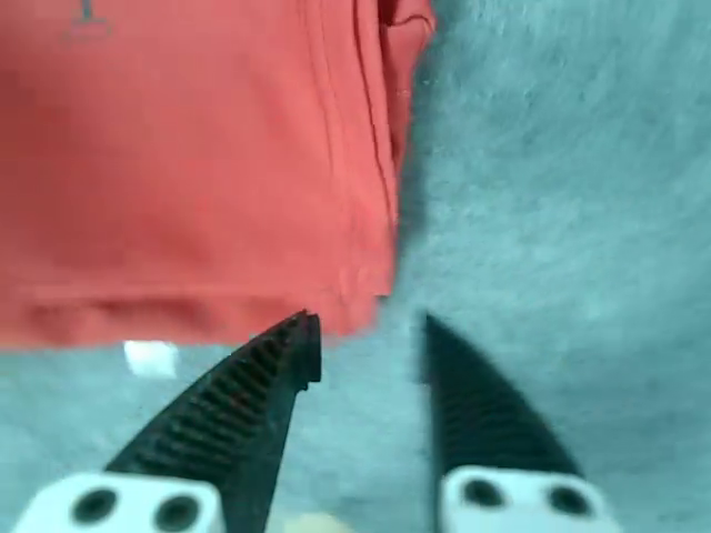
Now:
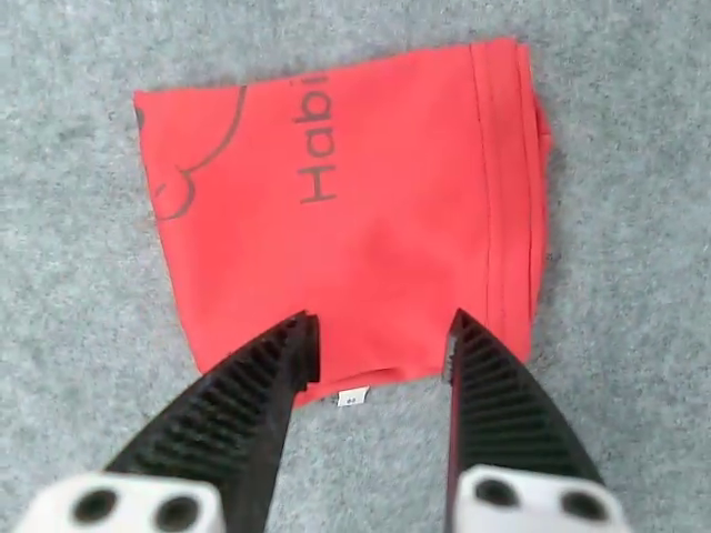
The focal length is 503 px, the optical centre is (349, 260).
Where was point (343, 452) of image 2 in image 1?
[455, 236]
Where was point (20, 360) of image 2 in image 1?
out of view
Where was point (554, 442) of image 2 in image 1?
on the gripper
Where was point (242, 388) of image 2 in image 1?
on the gripper
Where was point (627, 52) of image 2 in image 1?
out of view
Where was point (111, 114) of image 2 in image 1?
out of view
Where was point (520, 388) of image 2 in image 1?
on the gripper
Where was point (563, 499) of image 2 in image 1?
on the gripper
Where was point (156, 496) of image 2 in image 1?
on the gripper
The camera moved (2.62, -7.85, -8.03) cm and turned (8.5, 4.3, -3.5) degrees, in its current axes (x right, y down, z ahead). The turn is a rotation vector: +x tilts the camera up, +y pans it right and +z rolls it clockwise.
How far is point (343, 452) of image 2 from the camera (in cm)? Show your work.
Match in image 1: (455, 236)
Lens distortion: small
Corrected for the turn = (455, 236) rotated by (-8.5, -4.3, 3.5) degrees = (415, 316)
Parallax in y = 316 − 452 = -136 px
Pixels from centre = 316 − 260 = 56 px
Depth = (focal length × move down − pixels from centre × move ahead) ÷ parallax = (503 × (-7.85) − 56 × (-8.03)) ÷ (-136) = (-3948.55 − (-449.68)) ÷ (-136) = -3498.87 ÷ (-136) = 25.7 cm
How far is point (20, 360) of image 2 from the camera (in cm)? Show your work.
Match in image 1: out of view, so can't triangulate
Depth ≈ 25.0 cm
